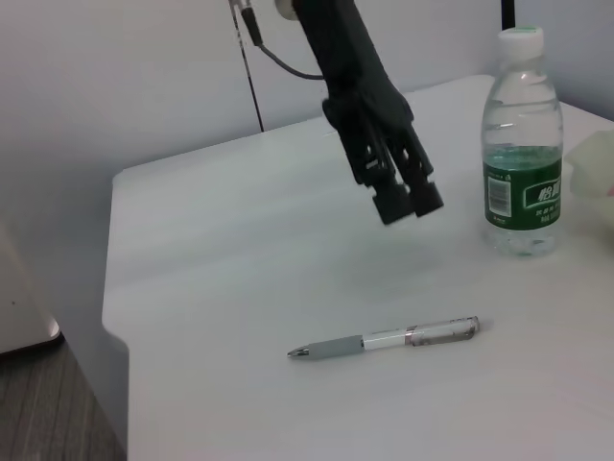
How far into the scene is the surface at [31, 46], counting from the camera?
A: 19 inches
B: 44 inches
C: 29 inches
C
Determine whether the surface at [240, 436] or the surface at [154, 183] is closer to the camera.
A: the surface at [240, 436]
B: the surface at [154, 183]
A
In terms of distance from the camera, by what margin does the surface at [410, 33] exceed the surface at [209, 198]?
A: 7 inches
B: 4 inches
A
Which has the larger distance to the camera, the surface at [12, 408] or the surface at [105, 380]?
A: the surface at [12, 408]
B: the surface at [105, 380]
A
